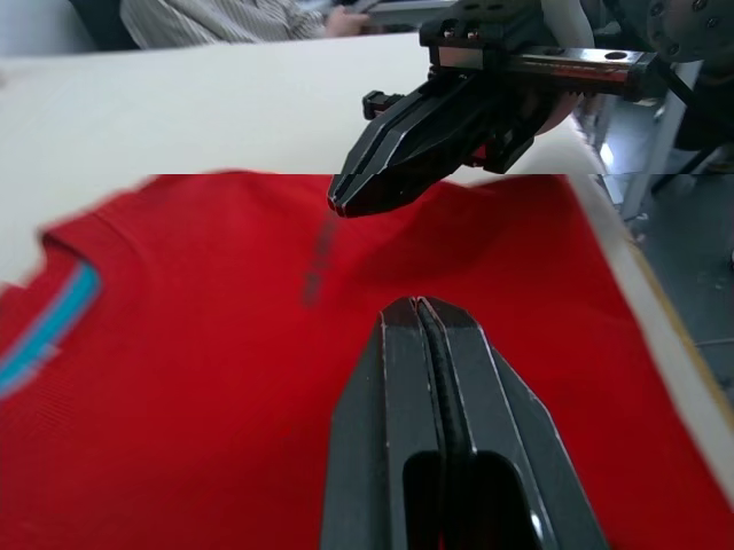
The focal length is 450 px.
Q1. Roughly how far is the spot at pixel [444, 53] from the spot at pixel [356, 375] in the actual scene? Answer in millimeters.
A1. 150 millimeters

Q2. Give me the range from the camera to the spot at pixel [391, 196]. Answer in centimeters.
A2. 16.2 centimeters

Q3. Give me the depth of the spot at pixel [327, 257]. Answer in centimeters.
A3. 19.7 centimeters

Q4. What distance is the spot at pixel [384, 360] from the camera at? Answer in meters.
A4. 0.070 meters

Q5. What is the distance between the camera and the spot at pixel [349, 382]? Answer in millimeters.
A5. 71 millimeters

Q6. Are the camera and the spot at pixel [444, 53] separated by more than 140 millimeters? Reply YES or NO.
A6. YES

